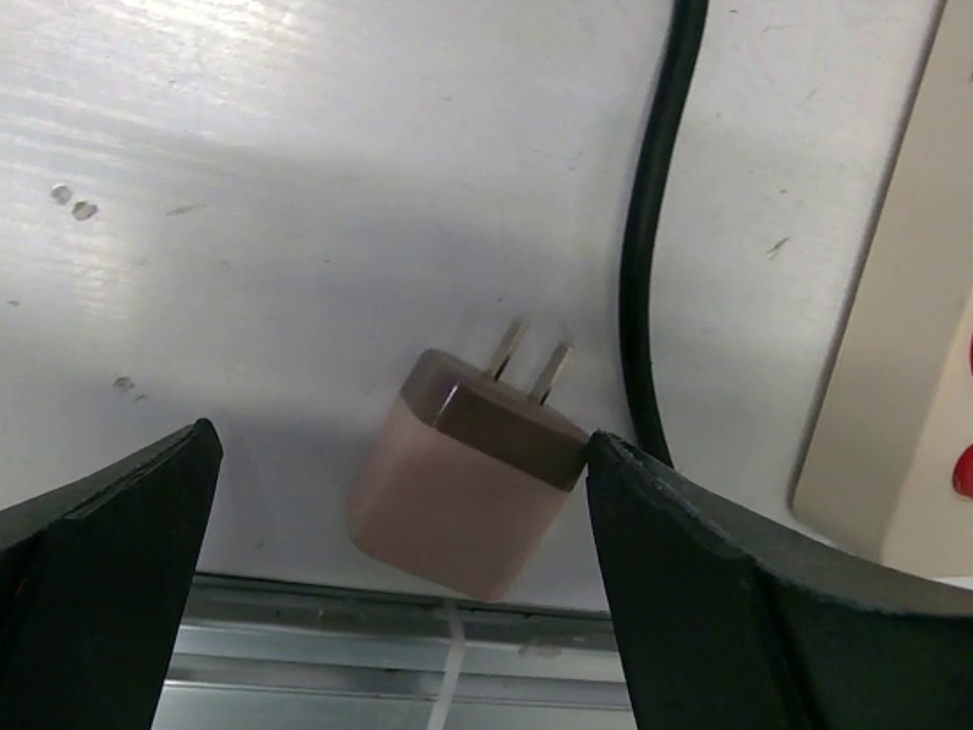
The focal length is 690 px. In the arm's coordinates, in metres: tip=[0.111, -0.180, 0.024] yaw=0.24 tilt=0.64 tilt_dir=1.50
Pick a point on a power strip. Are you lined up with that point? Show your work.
Power strip: pixel (922, 340)
Spot straight below the gripper: (399, 443)
Gap right in the image ≈ 0.121 m
Gap up in the image ≈ 0.020 m
Image right, in the arm's axes = (cos(yaw), sin(yaw)) = (cos(0.24), sin(0.24)) = (0.971, 0.238)
Image up, in the arm's axes = (-sin(yaw), cos(yaw)) = (-0.238, 0.971)
Move = gap right * image right + gap up * image up = 0.121 * (0.971, 0.238) + 0.020 * (-0.238, 0.971) = (0.113, 0.048) m
New position = tip + move = (0.111, -0.180) + (0.113, 0.048) = (0.224, -0.132) m
Distance to move = sqrt(0.113^2 + 0.048^2) = 0.123 m
Lined up (within 0.02 m)? 0.123 >= 0.02, so no
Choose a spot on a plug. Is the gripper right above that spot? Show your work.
Plug: pixel (467, 489)
Spot straight below the gripper: (399, 443)
Gap right in the image ≈ 0.013 m
Gap up in the image ≈ -0.008 m
Image right, in the arm's axes = (cos(yaw), sin(yaw)) = (cos(0.24), sin(0.24)) = (0.971, 0.238)
Image up, in the arm's axes = (-sin(yaw), cos(yaw)) = (-0.238, 0.971)
Move = gap right * image right + gap up * image up = 0.013 * (0.971, 0.238) + (-0.008) * (-0.238, 0.971) = (0.015, -0.005) m
New position = tip + move = (0.111, -0.180) + (0.015, -0.005) = (0.126, -0.185) m
Distance to move = sqrt(0.015^2 + (-0.005)^2) = 0.016 m
Lined up (within 0.02 m)? 0.016 < 0.02, so yes
